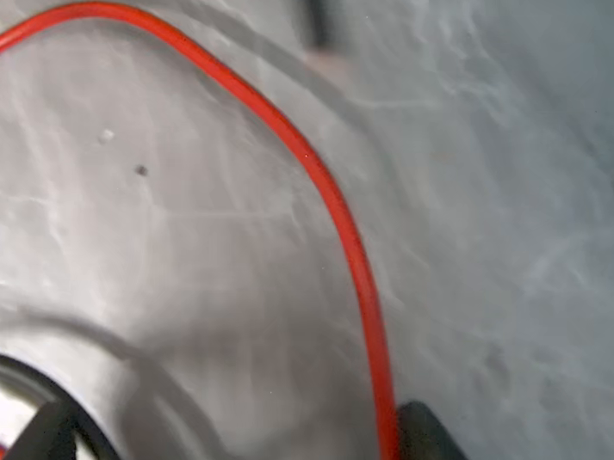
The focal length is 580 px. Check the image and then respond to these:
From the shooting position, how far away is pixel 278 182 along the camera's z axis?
0.114m

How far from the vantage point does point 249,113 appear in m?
0.114

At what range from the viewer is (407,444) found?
0.096 meters

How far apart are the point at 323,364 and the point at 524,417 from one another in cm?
3.6

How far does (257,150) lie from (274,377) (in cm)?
4.0

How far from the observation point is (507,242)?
0.115m

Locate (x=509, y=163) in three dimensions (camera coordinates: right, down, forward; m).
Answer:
(0.038, -0.013, 0.115)

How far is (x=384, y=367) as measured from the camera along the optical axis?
115mm

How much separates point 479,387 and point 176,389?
0.182ft

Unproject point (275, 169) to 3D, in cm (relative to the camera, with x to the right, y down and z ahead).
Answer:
(-0.7, -1.2, 11.4)

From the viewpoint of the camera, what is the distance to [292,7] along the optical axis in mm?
114

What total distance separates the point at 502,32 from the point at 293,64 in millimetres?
42

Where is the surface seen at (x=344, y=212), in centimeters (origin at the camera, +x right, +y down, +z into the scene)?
(0.6, -0.4, 11.3)

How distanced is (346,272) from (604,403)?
49 millimetres

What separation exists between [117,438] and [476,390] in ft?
0.219

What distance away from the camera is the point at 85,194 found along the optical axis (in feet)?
0.375

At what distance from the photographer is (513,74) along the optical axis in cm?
11.4

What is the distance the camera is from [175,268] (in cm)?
11.5
